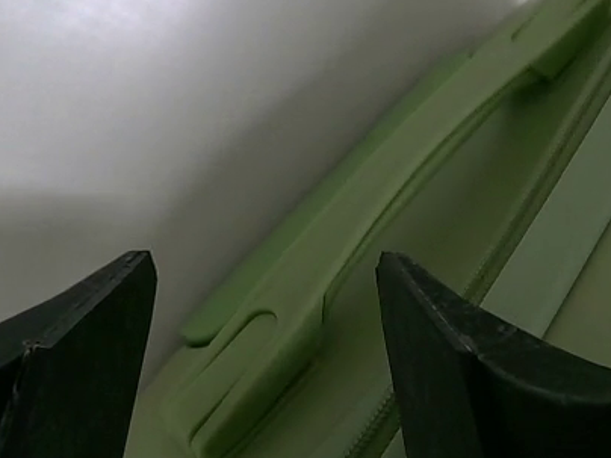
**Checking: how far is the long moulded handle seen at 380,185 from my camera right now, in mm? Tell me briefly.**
207 millimeters, roughly.

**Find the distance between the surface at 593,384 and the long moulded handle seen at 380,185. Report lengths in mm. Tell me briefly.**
143 millimeters

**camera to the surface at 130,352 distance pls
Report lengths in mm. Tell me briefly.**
Looks like 129 millimeters.

